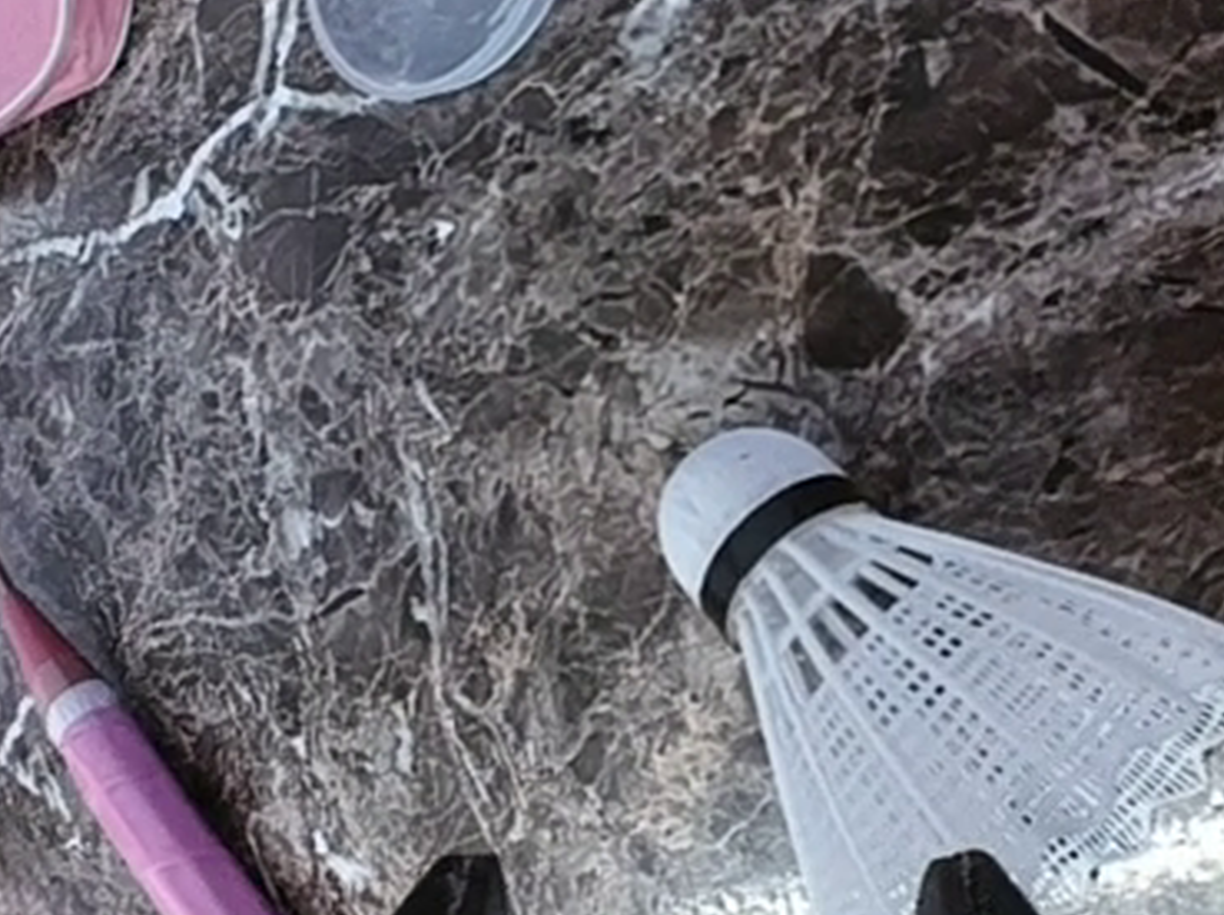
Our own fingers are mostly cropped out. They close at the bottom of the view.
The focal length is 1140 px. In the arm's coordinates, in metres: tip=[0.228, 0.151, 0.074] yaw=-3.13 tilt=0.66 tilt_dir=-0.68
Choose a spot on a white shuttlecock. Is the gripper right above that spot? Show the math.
White shuttlecock: at (956, 694)
Going straight down, the gripper lands at: (890, 750)
Offset right in the picture ≈ 0.007 m
Offset up in the picture ≈ 0.008 m
Picture right, in the arm's axes = (cos(yaw), sin(yaw)) = (cos(-3.13), sin(-3.13)) = (-1.000, -0.012)
Picture up, in the arm's axes = (-sin(yaw), cos(yaw)) = (0.012, -1.000)
Move = offset right * picture right + offset up * picture up = 0.007 * (-1.000, -0.012) + 0.008 * (0.012, -1.000) = (-0.007, -0.008) m
Goal = tip + move = (0.228, 0.151) + (-0.007, -0.008) = (0.221, 0.143) m
Length of the move = sqrt((-0.007)^2 + (-0.008)^2) = 0.011 m
Lined up (within 0.02 m)? 0.011 < 0.02, so yes
